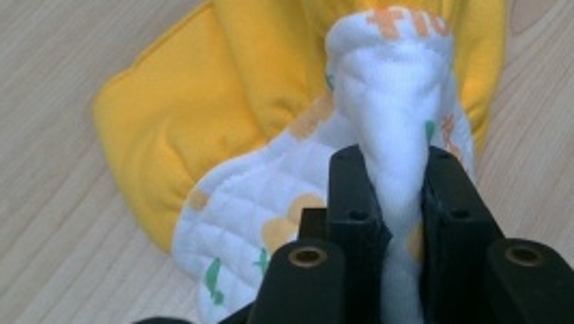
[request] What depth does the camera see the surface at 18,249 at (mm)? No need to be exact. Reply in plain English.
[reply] Its depth is about 203 millimetres.
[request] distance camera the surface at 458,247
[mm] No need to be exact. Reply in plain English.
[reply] Depth: 73 millimetres.
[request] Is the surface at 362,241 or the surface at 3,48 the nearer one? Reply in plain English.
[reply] The surface at 362,241 is the nearer one.
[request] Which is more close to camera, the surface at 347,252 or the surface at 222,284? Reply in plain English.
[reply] The surface at 347,252.
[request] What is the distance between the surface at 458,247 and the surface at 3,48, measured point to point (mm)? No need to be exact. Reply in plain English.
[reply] I get 228 millimetres.
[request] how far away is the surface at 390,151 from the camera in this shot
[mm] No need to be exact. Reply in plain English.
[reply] Maybe 83 millimetres.
